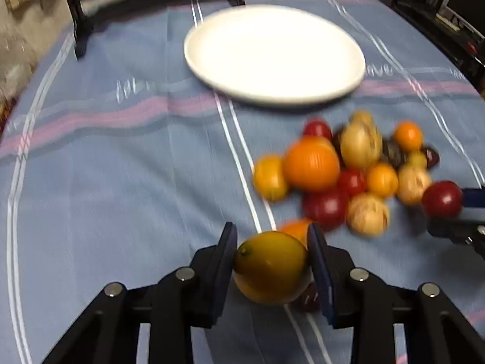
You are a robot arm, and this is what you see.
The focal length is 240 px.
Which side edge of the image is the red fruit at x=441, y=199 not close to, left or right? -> left
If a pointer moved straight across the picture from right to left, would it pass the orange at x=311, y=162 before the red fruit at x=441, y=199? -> no
